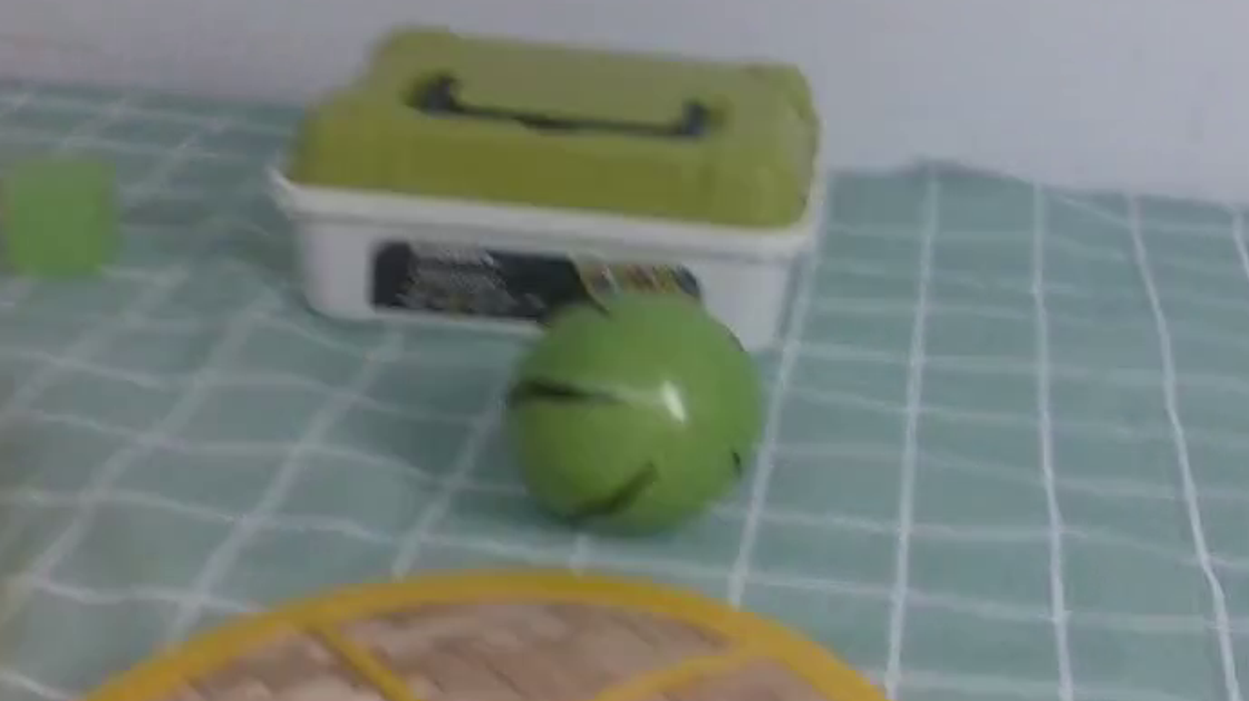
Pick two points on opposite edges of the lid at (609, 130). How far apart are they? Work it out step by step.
Physical size ≈ 18.1 cm
Opposite edges: (318, 103), (814, 150)
Size in the image = √((814 - 318)² + (150 - 103)²) = 498 px
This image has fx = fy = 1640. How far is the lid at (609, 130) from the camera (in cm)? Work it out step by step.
Distance from the camera = focal length · physical size / size in the image = 1640 · 18.1 / 498 = 59.6 cm
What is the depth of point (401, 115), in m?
0.583
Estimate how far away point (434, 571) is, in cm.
47.6
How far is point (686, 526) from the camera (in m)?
0.510
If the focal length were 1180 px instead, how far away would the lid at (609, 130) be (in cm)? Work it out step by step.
Distance from the camera = focal length · physical size / size in the image = 1180 · 18.1 / 498 = 42.9 cm
